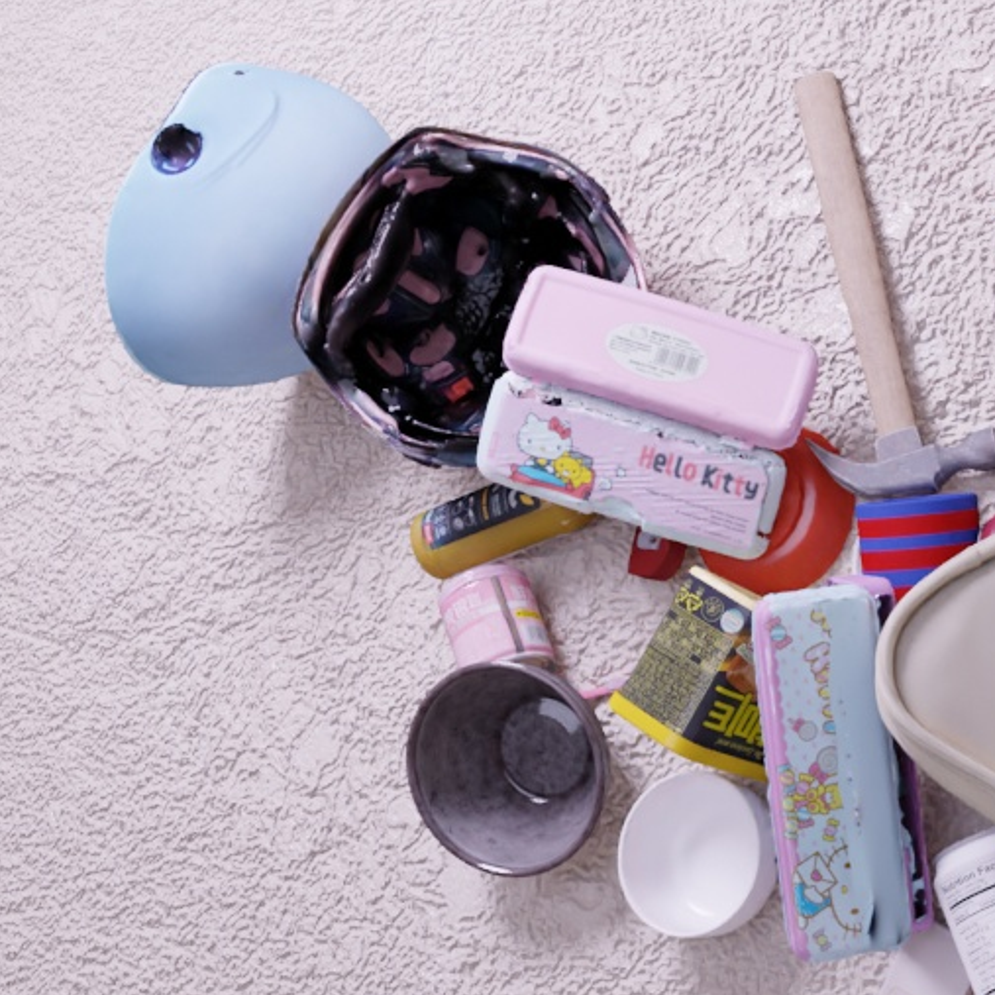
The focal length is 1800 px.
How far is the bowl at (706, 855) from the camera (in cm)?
115.0
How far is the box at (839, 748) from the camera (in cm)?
105.4
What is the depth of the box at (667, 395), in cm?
115.8
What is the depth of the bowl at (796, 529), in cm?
120.0
